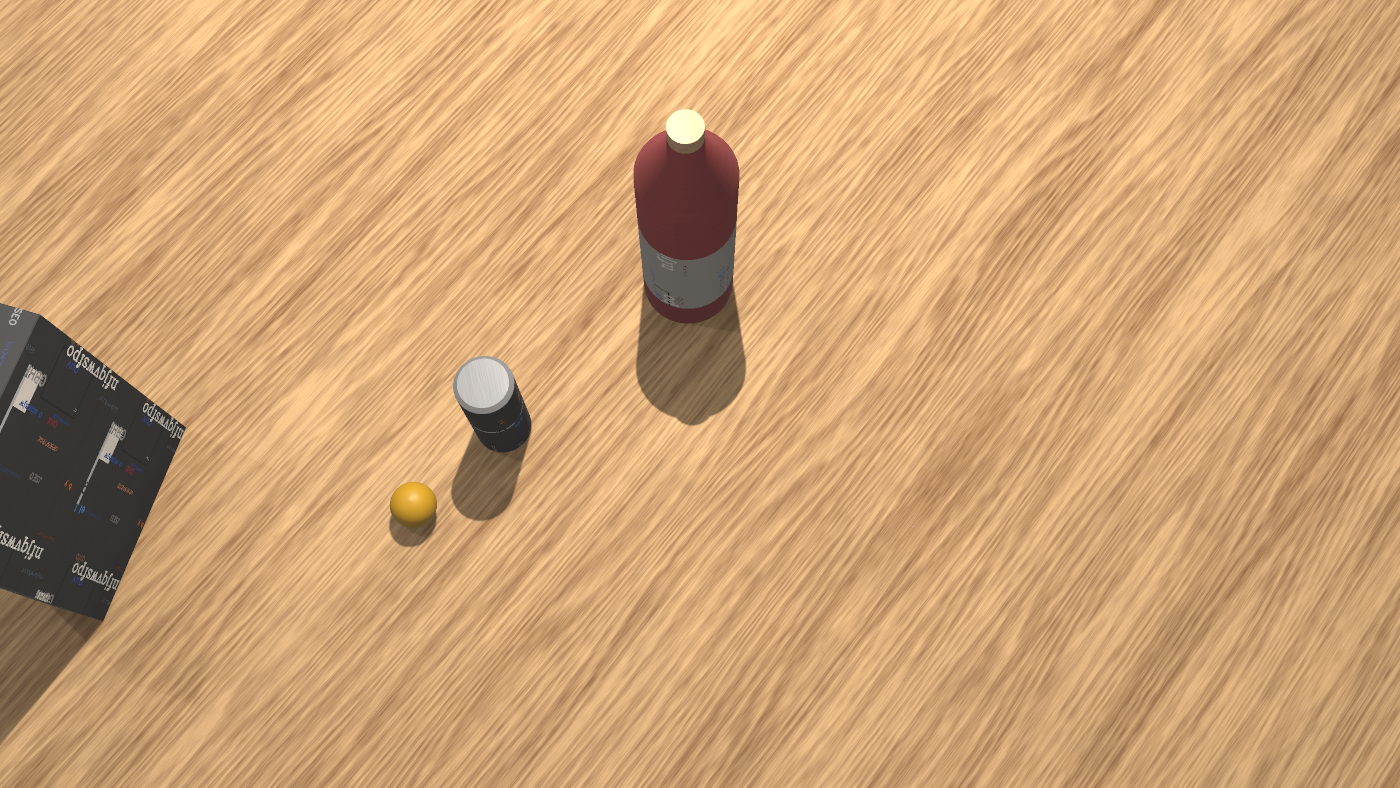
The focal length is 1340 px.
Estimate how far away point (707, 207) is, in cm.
108.6
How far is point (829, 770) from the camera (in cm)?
118.4
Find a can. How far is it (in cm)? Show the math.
Location: (492, 403)
Endpoints: (467, 417), (519, 391)
Span in pixels = √((519 − 467)² + (417 − 391)²) = 58 px
Physical span ≈ 5.0 cm
Depth = focal length × physical span / span in pixels = 1340 × 5.0 / 58 = 115.5 cm
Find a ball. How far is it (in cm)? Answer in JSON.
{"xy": [413, 504], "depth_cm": 121.4}
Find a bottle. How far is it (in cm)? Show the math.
Location: (687, 218)
Endpoints: (637, 216), (736, 216)
Span in pixels = 736 − 637 = 99 px
Physical span ≈ 8.3 cm
Depth = focal length × physical span / span in pixels = 1340 × 8.3 / 99 = 112.3 cm
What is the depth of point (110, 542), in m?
1.196
